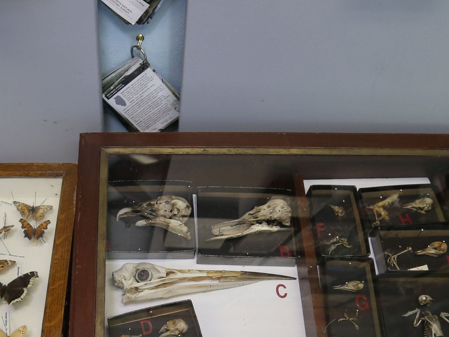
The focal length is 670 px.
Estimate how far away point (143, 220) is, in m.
1.037
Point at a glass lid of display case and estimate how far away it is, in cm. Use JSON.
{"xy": [295, 261], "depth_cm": 103.5}
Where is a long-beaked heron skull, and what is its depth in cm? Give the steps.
Position in the image: (180, 280)
Endpoints: (113, 282), (294, 278)
Size in the image = √((294 - 113)² + (282 - 278)²) = 181 px
True size ≈ 27.2 cm
Depth = focal length · true size / size in the image = 670 · 27.2 / 181 = 100.7 cm
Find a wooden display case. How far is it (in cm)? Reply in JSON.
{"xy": [296, 289], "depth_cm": 102.0}
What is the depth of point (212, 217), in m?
1.075
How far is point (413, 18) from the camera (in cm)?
98.6
